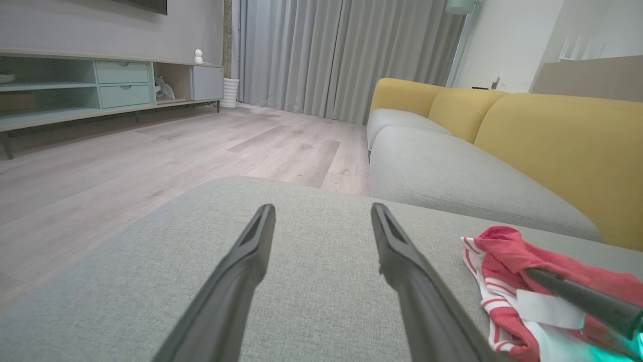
Prompt: How far are the surface at (525,110) and the surface at (255,110) from each other? I need it in metres.
Response: Roughly 2.96 m

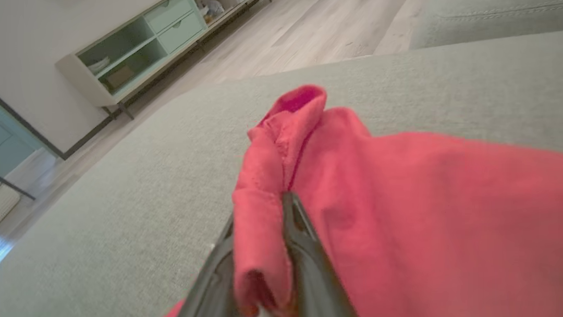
Prompt: How far are the surface at (38,89) and the surface at (377,34) from each other? I need it in metres.
Response: Roughly 2.06 m

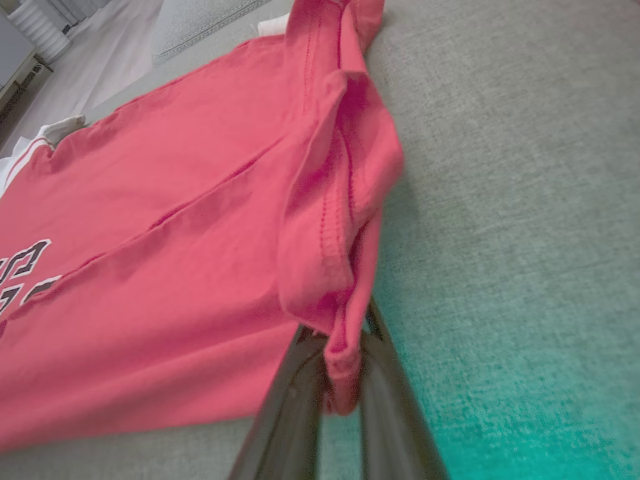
Prompt: How far are the surface at (542,306) and the surface at (455,192) from each other? I need it in metres.
Response: Roughly 0.05 m

